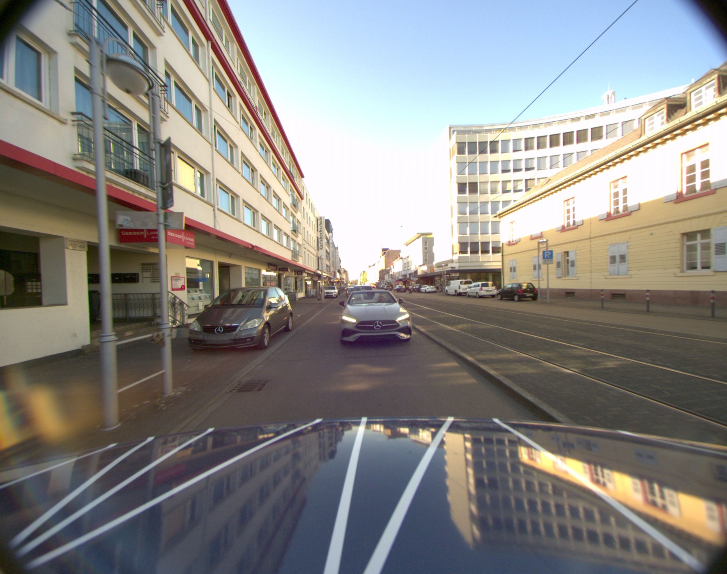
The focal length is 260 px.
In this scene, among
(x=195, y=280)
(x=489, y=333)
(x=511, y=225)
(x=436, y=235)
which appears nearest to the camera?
(x=489, y=333)

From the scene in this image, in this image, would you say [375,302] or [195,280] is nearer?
[375,302]

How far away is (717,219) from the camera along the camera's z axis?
11.7 meters

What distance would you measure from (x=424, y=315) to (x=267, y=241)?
13.0m

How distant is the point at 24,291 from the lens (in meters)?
7.57

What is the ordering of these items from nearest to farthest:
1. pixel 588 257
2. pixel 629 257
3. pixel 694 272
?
pixel 694 272 < pixel 629 257 < pixel 588 257

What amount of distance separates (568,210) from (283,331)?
23.3 meters

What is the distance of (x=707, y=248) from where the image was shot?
41.1ft

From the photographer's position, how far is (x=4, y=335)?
4.63 m

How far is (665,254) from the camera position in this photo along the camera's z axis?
13.6m

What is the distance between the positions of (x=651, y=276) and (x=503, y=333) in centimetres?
1381

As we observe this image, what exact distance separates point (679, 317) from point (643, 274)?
613cm

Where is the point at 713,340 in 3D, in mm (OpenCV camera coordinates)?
(8891, 1285, 6517)

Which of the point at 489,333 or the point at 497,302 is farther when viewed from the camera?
the point at 497,302

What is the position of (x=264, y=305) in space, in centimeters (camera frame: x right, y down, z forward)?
(-266, 41, 677)

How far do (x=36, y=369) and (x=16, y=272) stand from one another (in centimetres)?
647

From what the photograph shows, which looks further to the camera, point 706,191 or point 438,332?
point 706,191

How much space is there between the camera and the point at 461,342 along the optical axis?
6587 millimetres

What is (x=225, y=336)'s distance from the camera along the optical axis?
574 centimetres

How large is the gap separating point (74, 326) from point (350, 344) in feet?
20.6

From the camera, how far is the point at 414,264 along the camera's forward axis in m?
70.2

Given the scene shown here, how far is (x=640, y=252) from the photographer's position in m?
14.9

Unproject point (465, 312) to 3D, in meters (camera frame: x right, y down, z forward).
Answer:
(5.16, 1.15, 13.14)
